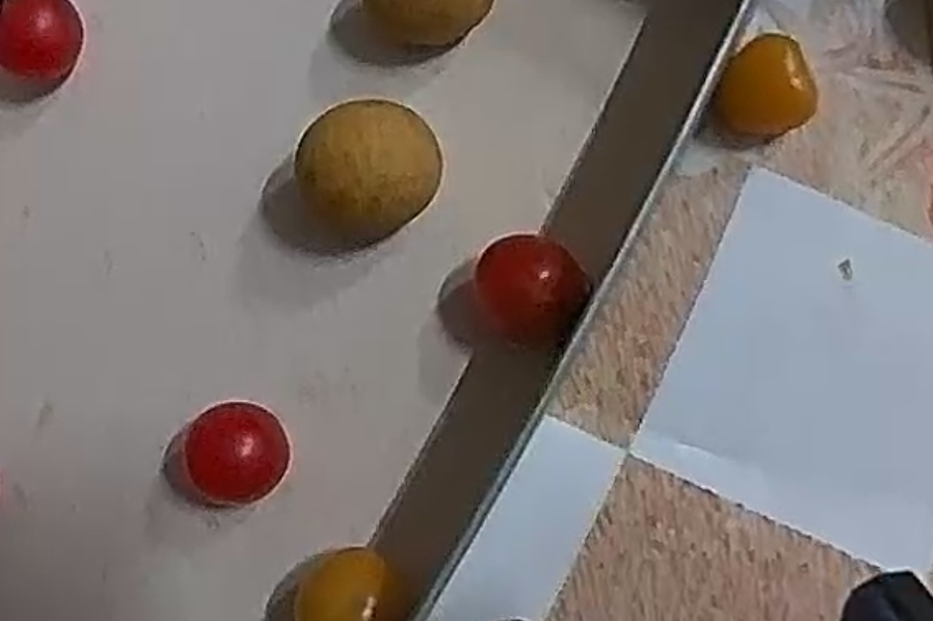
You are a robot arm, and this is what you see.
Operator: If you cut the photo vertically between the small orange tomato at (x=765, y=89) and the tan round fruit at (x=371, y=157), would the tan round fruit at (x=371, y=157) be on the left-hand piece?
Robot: yes
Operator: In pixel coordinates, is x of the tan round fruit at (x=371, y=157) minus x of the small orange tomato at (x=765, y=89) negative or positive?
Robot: negative
